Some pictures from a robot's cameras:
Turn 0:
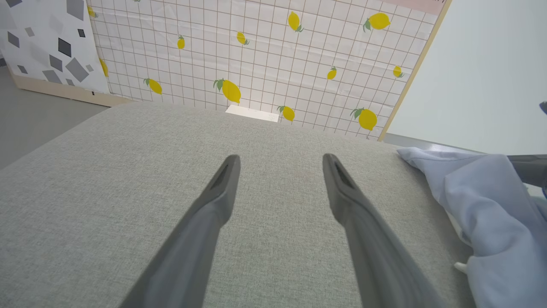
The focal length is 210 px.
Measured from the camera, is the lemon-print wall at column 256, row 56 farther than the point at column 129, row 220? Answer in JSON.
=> {"answer": true}
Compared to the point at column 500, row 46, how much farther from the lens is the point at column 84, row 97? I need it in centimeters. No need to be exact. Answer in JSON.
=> {"answer_cm": 17}
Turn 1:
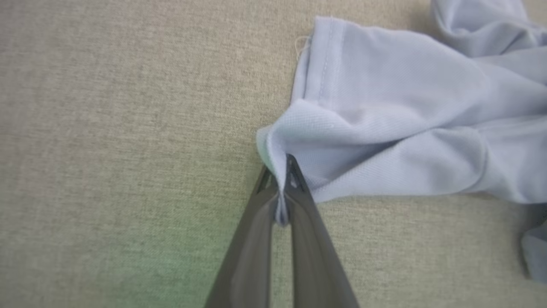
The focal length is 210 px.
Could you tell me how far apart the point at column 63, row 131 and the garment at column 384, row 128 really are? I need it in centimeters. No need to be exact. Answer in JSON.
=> {"answer_cm": 16}
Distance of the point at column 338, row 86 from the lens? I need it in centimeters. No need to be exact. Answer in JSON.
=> {"answer_cm": 12}
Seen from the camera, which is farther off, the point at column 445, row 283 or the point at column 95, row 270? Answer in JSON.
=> {"answer": "point at column 445, row 283"}
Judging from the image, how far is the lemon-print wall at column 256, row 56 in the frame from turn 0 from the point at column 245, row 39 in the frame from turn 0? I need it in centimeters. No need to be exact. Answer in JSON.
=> {"answer_cm": 7}
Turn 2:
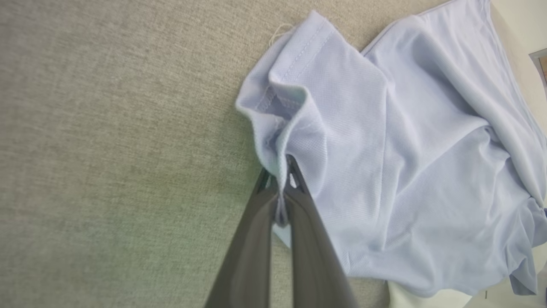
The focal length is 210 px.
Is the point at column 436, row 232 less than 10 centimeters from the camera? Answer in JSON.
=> {"answer": false}
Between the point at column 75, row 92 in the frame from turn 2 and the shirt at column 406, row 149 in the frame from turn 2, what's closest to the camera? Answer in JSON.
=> {"answer": "point at column 75, row 92 in the frame from turn 2"}
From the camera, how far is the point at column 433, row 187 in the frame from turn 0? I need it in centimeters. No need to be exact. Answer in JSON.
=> {"answer_cm": 27}
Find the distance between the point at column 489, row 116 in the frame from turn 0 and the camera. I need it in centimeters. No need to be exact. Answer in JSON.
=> {"answer_cm": 98}
